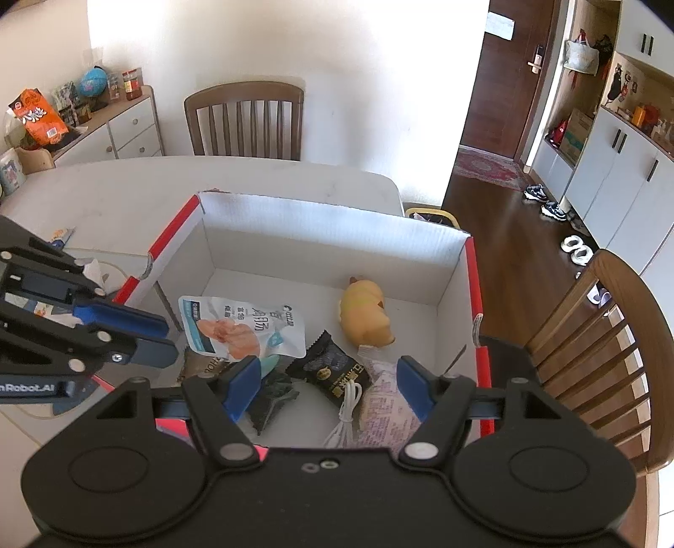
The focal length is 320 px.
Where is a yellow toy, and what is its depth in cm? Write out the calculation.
Location: (367, 316)
Opposite edges: (340, 319), (384, 308)
Size in pixels = √((384 - 340)² + (319 - 308)²) = 45 px
True size ≈ 4.2 cm
Depth = focal length · true size / size in pixels = 320 · 4.2 / 45 = 29.9 cm
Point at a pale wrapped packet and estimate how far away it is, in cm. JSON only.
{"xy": [383, 409], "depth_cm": 21.9}
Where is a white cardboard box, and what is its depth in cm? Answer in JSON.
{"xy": [329, 215], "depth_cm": 28.7}
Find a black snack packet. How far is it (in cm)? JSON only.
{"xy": [333, 371], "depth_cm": 25.7}
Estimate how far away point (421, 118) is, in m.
1.007
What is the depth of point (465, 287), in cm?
25.0
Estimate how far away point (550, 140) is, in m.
1.911
